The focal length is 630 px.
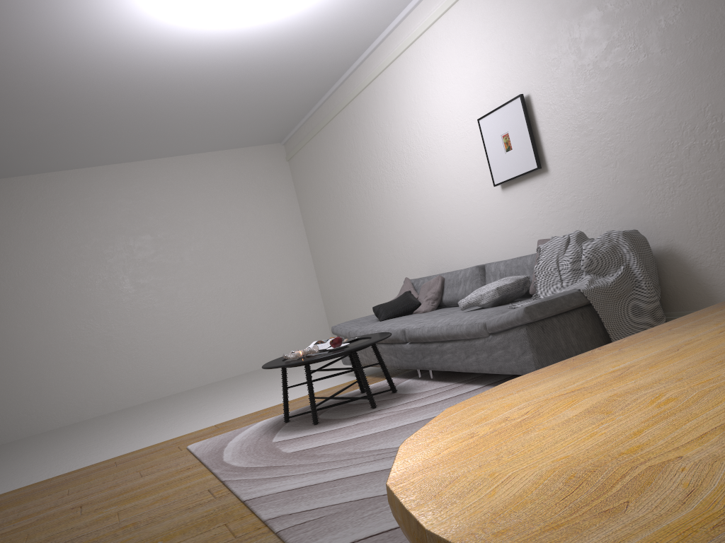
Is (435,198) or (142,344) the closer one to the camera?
(435,198)

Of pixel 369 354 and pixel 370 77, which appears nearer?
pixel 369 354

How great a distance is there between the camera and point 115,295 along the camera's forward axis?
27.2 feet

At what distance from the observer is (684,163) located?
367 centimetres

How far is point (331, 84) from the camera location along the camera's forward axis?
24.3 feet

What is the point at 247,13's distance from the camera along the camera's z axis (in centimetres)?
513

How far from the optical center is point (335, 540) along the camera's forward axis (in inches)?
83.6

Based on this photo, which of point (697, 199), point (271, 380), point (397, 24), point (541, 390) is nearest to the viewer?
point (541, 390)

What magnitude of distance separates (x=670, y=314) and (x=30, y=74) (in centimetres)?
531

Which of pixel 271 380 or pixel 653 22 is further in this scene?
pixel 271 380

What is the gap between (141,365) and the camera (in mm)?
8345

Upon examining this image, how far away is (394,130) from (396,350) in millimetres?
2632

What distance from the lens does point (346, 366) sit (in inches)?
270

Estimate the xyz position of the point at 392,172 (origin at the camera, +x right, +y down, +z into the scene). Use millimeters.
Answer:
(53, -1080, 6762)

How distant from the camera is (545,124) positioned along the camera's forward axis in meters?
4.60

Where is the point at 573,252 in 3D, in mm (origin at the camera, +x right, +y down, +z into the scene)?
(1165, -122, 3923)

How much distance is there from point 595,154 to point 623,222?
0.50 m

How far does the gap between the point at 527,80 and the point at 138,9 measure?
2.93m

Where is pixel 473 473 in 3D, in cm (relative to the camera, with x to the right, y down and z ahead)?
(4, 9, 28)

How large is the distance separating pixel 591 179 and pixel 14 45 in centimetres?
436

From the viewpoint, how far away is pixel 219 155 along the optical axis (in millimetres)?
9107

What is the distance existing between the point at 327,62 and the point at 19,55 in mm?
2904

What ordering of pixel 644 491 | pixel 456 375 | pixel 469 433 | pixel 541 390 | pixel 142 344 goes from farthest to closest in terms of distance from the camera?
pixel 142 344
pixel 456 375
pixel 541 390
pixel 469 433
pixel 644 491
